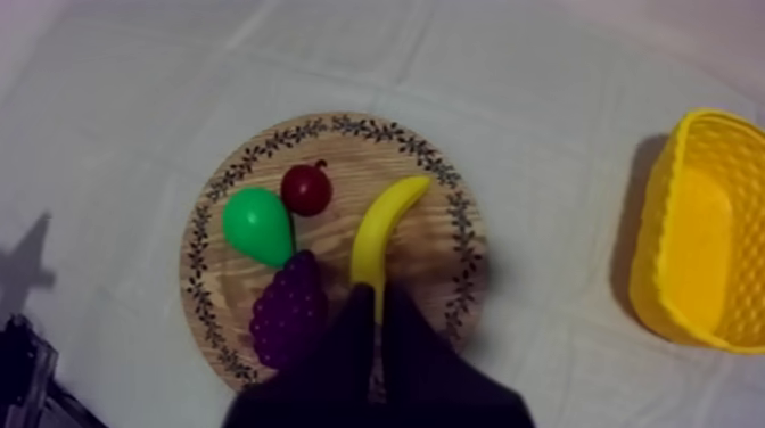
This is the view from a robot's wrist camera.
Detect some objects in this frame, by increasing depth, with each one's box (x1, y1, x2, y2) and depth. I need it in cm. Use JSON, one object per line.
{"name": "purple toy grapes", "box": [249, 250, 328, 370], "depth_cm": 36.0}
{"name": "green toy pear", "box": [222, 188, 294, 268], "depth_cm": 37.6}
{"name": "yellow plastic basket", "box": [630, 109, 765, 354], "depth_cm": 39.1}
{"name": "red toy cherry", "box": [280, 160, 332, 216], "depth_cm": 39.7}
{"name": "round wooden plate", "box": [180, 113, 487, 390], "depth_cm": 40.8}

